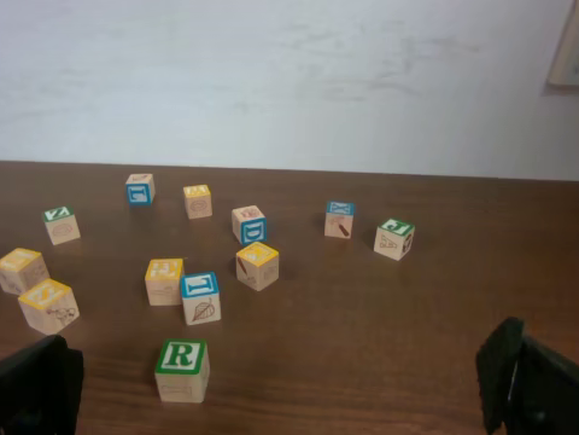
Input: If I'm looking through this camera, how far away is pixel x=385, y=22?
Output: 20.7 inches
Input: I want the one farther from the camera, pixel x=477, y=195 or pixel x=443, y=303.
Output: Pixel x=477, y=195
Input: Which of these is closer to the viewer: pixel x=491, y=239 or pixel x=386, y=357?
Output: Pixel x=386, y=357
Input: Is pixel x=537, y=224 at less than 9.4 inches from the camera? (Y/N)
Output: N
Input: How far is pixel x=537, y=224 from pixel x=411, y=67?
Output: 10.3 inches
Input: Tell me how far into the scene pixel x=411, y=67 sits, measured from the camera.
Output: 21.8 inches
